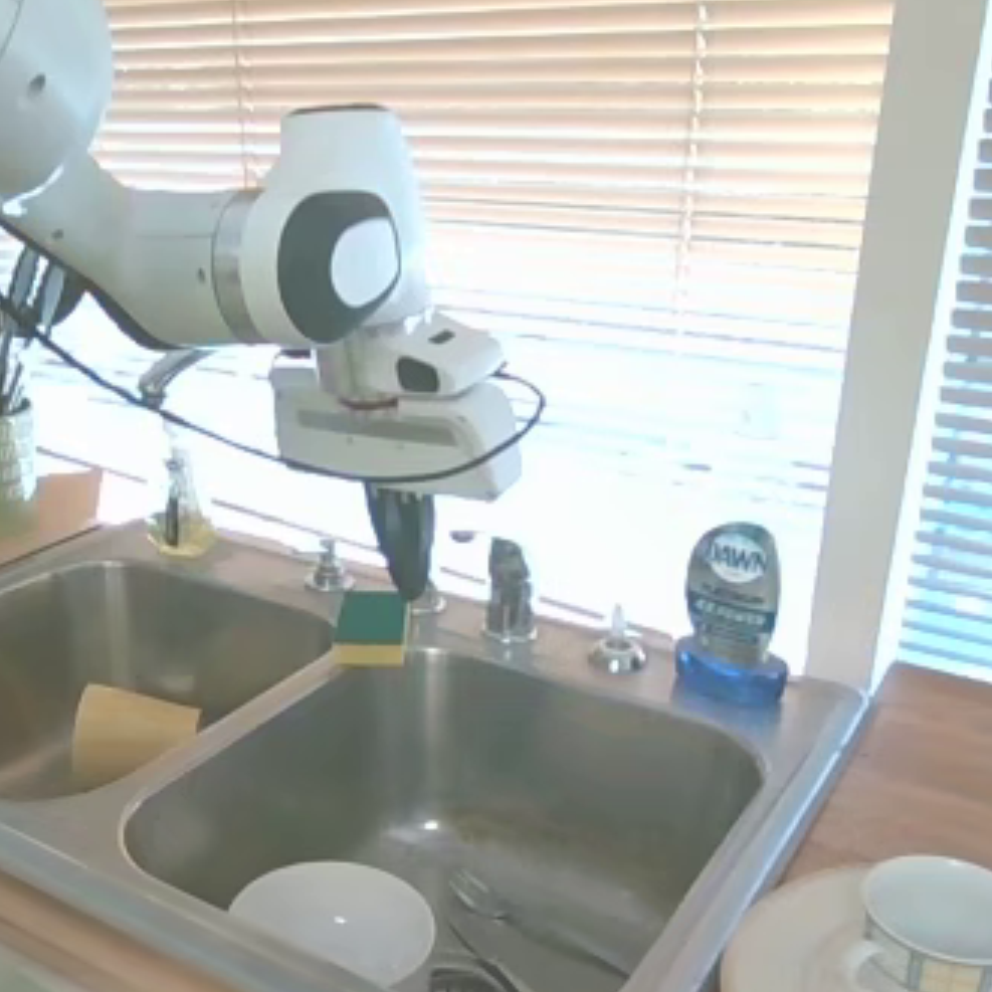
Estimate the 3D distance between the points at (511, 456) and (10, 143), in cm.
39.1
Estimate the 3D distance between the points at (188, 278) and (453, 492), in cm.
22.7
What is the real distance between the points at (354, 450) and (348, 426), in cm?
1.8
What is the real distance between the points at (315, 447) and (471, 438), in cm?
15.1
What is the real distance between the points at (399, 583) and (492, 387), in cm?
17.8
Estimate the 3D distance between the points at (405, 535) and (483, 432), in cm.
12.5
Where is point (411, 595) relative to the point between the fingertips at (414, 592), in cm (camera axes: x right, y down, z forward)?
-0.3, 0.3, -1.3
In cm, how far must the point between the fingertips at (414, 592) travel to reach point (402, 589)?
1.4
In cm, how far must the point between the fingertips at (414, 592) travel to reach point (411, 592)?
1.5
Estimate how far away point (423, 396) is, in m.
0.762
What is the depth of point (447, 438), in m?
0.788
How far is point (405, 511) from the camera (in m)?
0.852
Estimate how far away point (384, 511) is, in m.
0.866
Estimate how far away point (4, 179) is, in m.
0.522
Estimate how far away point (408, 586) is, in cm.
88.8
